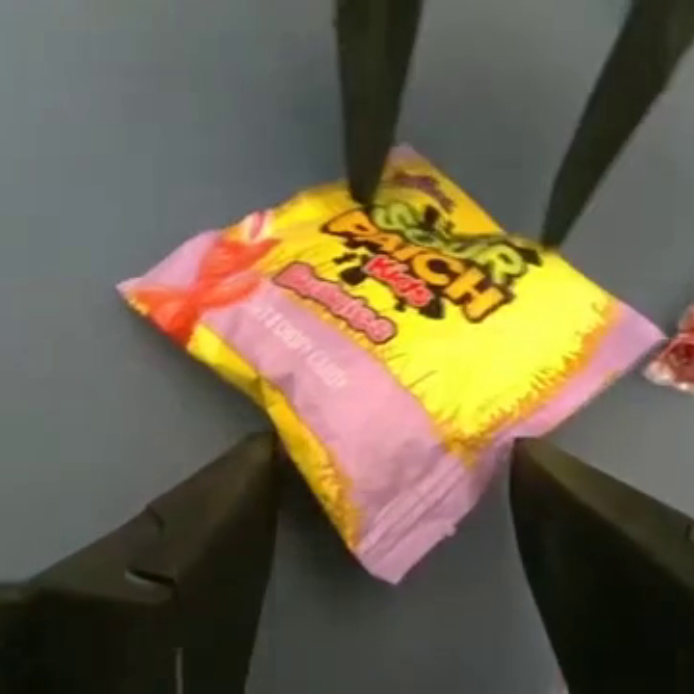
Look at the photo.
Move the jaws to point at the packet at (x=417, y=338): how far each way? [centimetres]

0 centimetres to the right / 2 centimetres up

